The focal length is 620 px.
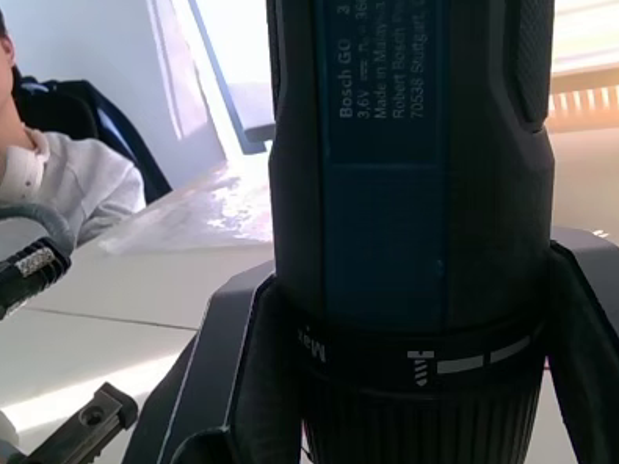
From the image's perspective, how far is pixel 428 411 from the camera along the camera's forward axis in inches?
3.05

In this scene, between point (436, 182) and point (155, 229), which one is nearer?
point (436, 182)

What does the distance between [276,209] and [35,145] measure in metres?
0.984

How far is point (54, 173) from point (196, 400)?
39.53 inches

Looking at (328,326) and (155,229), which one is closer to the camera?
(328,326)

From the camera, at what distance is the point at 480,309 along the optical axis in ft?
0.239

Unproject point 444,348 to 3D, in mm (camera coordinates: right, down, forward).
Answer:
(17, 14, 74)

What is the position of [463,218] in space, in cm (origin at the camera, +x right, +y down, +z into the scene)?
(1.8, -0.1, 6.9)

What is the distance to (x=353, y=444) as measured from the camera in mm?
85

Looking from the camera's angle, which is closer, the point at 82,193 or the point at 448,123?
the point at 448,123

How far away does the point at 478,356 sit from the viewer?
0.246ft

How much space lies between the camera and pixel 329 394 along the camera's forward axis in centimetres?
8.3

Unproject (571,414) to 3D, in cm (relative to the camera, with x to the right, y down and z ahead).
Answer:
(3.3, 2.3, 7.5)

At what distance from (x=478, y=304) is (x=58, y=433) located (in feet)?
0.444

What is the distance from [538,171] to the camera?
7.1 cm

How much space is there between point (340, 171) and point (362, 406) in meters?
0.032

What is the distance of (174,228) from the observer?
0.737 m

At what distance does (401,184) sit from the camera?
68 millimetres

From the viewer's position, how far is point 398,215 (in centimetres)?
7.0
